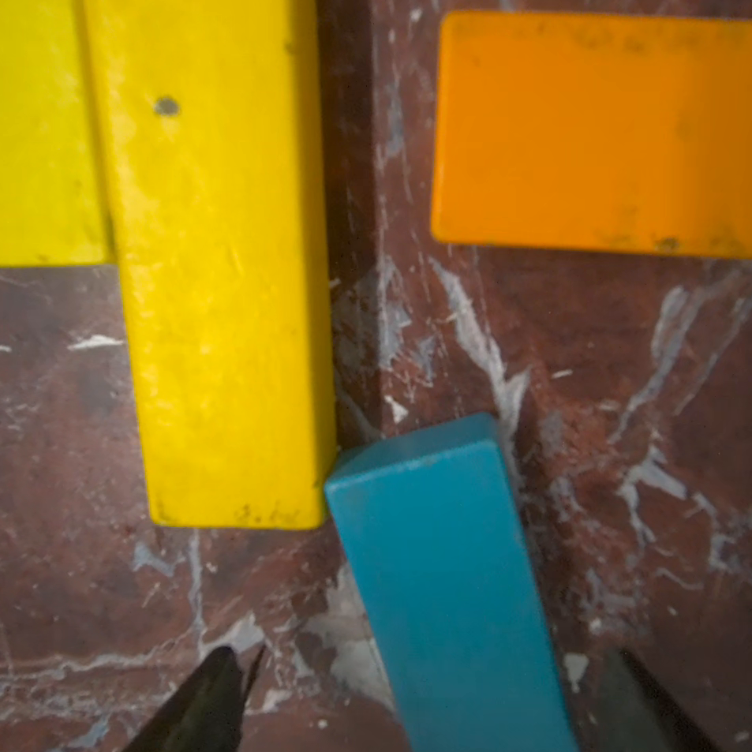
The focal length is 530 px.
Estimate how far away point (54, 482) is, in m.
0.106
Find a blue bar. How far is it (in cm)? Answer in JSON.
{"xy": [431, 511], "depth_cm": 8.5}
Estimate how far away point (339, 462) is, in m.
0.093
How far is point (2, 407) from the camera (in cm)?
10.4
